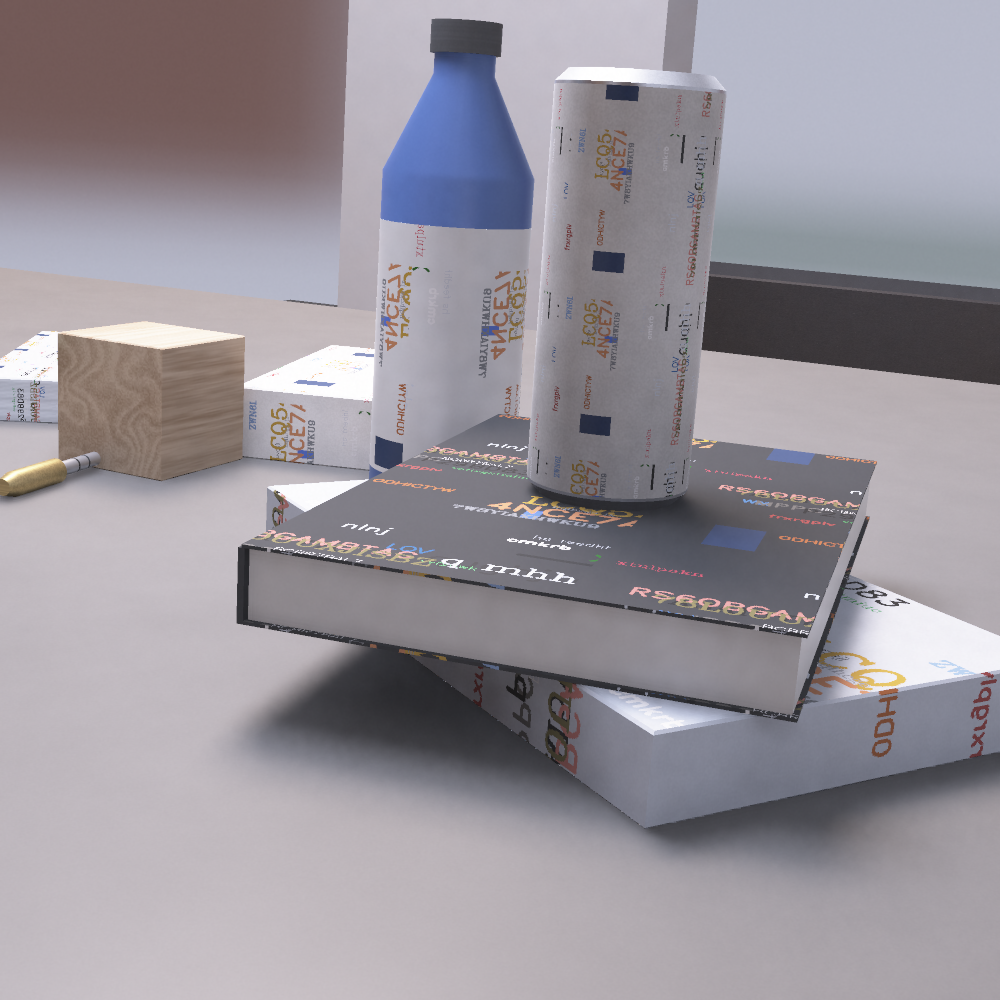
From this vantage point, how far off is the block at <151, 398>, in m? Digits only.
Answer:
0.660
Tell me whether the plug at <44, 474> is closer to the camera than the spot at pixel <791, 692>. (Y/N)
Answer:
N.
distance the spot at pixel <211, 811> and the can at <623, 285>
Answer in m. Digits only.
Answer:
0.197
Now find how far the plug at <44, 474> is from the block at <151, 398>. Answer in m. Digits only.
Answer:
0.058
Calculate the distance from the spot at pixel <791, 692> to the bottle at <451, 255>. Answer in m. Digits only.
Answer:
0.301
